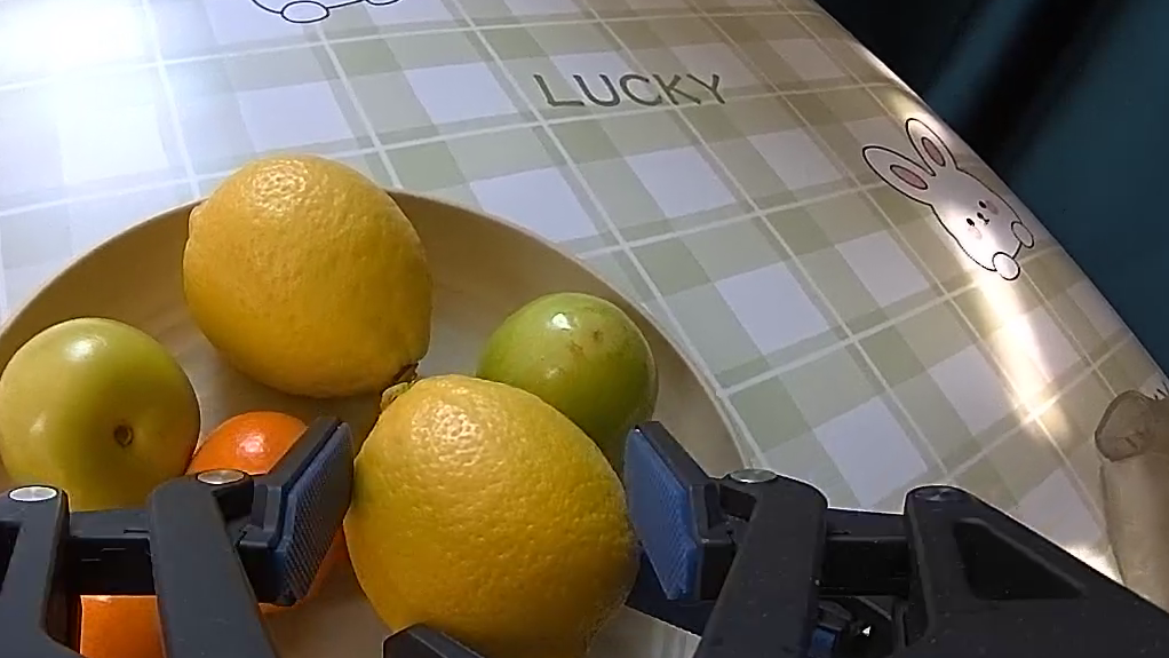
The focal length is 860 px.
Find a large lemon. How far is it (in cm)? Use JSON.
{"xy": [309, 286], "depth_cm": 18.2}
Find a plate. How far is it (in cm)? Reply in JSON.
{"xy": [487, 266], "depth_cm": 23.8}
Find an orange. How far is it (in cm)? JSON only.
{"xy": [118, 633], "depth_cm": 13.3}
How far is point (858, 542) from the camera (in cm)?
9.3
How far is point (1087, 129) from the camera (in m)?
0.372
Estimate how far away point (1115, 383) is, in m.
0.303
